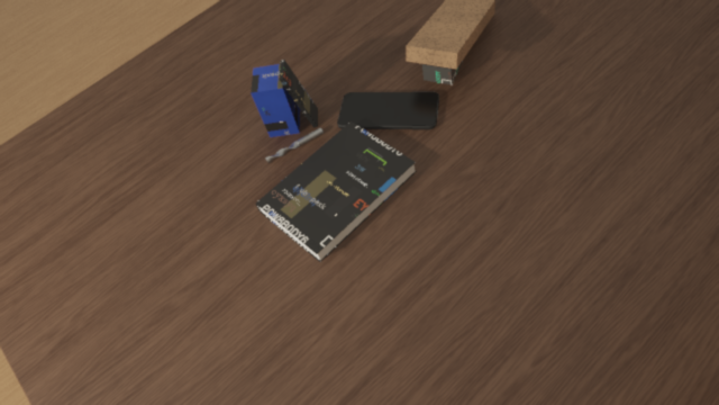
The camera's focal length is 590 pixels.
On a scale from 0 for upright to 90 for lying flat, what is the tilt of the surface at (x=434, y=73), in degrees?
0
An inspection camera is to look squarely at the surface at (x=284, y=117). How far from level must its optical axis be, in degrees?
0
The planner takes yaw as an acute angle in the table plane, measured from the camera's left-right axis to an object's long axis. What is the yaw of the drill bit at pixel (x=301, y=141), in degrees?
30
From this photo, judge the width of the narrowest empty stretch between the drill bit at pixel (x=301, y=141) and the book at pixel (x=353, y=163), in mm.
31
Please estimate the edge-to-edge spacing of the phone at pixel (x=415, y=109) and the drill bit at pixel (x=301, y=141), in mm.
24
